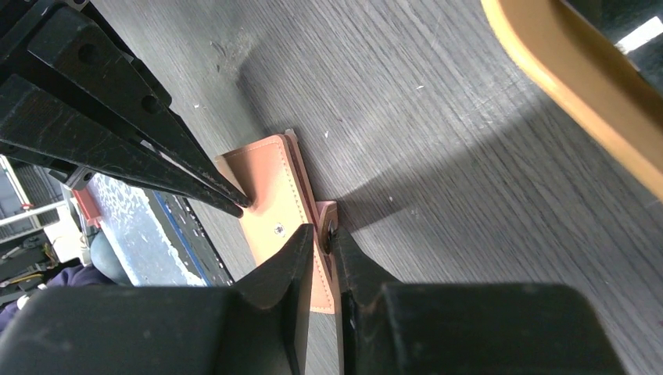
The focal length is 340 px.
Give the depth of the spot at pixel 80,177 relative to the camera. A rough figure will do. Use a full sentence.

The picture puts the spot at pixel 80,177 at a depth of 19 centimetres.

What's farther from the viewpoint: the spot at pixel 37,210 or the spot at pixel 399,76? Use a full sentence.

Between the spot at pixel 37,210 and the spot at pixel 399,76, the more distant from the lens is the spot at pixel 37,210.

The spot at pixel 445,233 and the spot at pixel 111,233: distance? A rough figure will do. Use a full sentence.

The real-world distance between the spot at pixel 445,233 and the spot at pixel 111,233 is approximately 78 centimetres.

